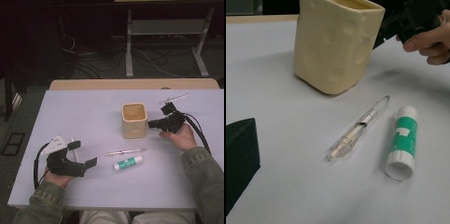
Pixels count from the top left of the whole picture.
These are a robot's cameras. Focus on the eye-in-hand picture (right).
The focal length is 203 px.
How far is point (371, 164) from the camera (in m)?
0.201
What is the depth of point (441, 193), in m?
0.195
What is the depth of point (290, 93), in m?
0.257
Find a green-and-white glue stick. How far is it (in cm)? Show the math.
Location: (401, 140)
Edge pixels: (391, 140), (415, 145)
Apparent span = √((415 − 391)² + (145 − 140)²) = 25 px
True span ≈ 2.3 cm
Distance from the camera = focal length × true span ÷ apparent span = 203 × 2.3 ÷ 25 = 18.7 cm
